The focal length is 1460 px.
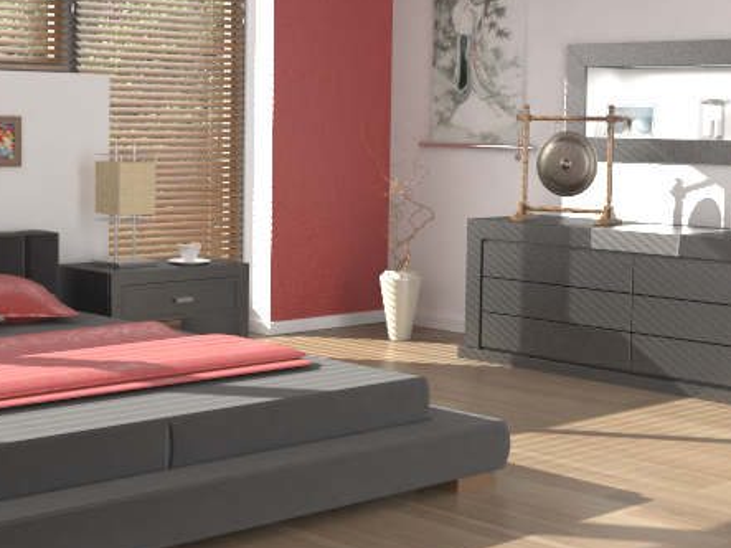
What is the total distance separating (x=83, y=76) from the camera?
5943 mm

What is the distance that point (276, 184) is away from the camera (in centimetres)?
688

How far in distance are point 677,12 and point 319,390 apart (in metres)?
3.05

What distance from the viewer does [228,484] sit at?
345cm

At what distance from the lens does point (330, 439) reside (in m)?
3.87

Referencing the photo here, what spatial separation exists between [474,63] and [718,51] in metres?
1.30

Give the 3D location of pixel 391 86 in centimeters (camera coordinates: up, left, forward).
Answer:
(95, -13, 738)

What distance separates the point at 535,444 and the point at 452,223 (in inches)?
100

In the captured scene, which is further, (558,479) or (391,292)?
(391,292)

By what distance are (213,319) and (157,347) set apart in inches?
77.5

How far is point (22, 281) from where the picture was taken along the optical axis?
16.7ft

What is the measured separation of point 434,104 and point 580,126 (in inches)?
34.5

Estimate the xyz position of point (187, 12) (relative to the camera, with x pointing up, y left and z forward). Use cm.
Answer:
(120, 82, 664)

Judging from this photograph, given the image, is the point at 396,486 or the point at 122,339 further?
the point at 122,339

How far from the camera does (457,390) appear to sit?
5636mm

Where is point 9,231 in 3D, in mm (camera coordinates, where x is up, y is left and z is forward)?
(164, 1392, 5645)

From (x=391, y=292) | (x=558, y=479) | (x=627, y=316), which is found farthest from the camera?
(x=391, y=292)

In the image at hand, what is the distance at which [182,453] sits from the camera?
11.6 feet

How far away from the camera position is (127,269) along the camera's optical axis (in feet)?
18.8

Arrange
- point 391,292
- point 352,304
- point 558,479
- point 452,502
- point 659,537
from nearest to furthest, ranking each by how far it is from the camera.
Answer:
point 659,537
point 452,502
point 558,479
point 391,292
point 352,304

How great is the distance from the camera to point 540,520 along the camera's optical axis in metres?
3.84

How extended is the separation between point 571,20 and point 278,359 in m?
2.98

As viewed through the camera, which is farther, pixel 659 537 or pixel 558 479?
pixel 558 479
